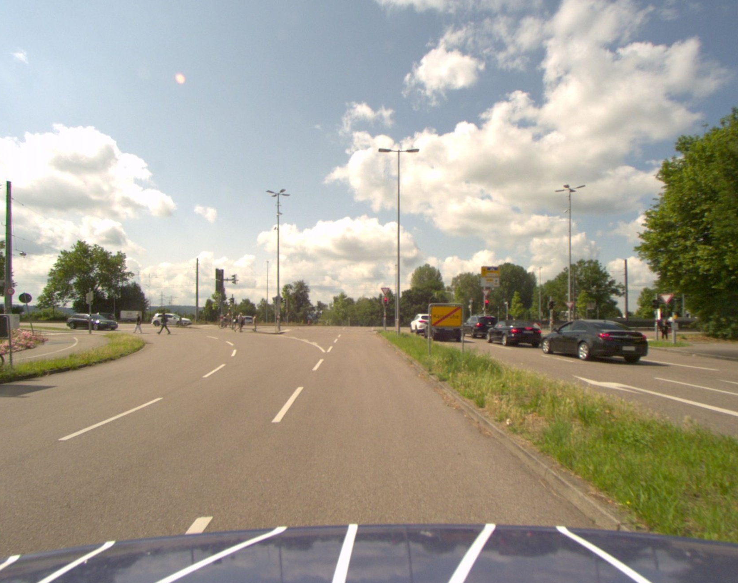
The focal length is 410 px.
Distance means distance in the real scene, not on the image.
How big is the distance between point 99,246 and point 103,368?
71452 millimetres

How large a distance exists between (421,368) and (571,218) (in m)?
36.4

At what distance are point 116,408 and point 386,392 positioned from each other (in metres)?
5.62

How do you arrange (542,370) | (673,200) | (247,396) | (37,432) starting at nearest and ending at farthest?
(37,432)
(247,396)
(542,370)
(673,200)

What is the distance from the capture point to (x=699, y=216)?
3086cm

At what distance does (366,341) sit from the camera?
2473 centimetres

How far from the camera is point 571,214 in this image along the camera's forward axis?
40782 millimetres

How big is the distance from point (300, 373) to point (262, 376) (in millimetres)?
1133

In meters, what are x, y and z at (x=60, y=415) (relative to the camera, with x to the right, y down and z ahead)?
(-5.83, 2.35, 7.27)

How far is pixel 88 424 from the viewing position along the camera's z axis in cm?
661

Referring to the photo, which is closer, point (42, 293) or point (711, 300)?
point (711, 300)

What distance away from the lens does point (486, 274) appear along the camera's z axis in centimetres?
3761

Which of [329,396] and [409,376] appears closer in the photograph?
[329,396]

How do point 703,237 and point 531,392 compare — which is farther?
point 703,237

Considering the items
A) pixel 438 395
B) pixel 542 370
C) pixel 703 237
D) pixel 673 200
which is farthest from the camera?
pixel 703 237

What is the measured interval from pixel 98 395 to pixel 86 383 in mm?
2324

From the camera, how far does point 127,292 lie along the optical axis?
72265mm

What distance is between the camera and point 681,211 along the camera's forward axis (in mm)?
31525

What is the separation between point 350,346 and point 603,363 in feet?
38.5

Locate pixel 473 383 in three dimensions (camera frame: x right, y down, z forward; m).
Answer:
(2.09, 1.89, 8.19)

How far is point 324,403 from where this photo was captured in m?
7.87

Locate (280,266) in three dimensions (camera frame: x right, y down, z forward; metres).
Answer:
(-9.40, -2.49, 42.43)

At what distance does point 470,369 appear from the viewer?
9483 mm
